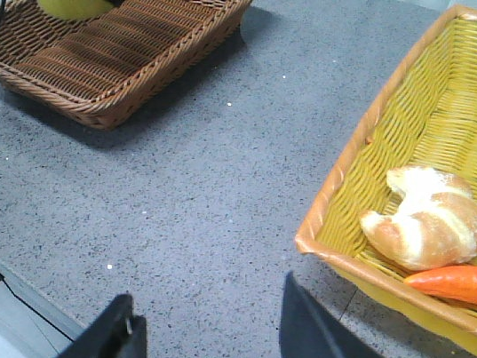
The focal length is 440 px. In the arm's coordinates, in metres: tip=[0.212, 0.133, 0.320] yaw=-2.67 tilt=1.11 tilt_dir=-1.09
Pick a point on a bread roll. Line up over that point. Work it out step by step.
Bread roll: at (426, 218)
Where the gripper would land: below the image
Gap right in the image ≈ 0.155 m
Gap up in the image ≈ 0.154 m
Image right, in the arm's axes = (cos(yaw), sin(yaw)) = (cos(-2.67), sin(-2.67)) = (-0.891, -0.454)
Image up, in the arm's axes = (-sin(yaw), cos(yaw)) = (0.454, -0.891)
Move = gap right × image right + gap up × image up = 0.155 × (-0.891, -0.454) + 0.154 × (0.454, -0.891) = (-0.068, -0.208) m
Target = tip + move = (0.212, 0.133) + (-0.068, -0.208) = (0.144, -0.075) m
Length of the move = √((-0.068)² + (-0.208)²) = 0.219 m
Lined up to begin with (within 0.02 m)? 0.219 ≥ 0.02, so no
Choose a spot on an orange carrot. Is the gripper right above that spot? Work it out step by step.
Orange carrot: at (453, 282)
Where the gripper would land: below the image
Gap right in the image ≈ 0.165 m
Gap up in the image ≈ 0.111 m
Image right, in the arm's axes = (cos(yaw), sin(yaw)) = (cos(-2.67), sin(-2.67)) = (-0.891, -0.454)
Image up, in the arm's axes = (-sin(yaw), cos(yaw)) = (0.454, -0.891)
Move = gap right × image right + gap up × image up = 0.165 × (-0.891, -0.454) + 0.111 × (0.454, -0.891) = (-0.097, -0.174) m
Target = tip + move = (0.212, 0.133) + (-0.097, -0.174) = (0.115, -0.041) m
Length of the move = √((-0.097)² + (-0.174)²) = 0.199 m
Lined up (within 0.02 m)? 0.199 ≥ 0.02, so no
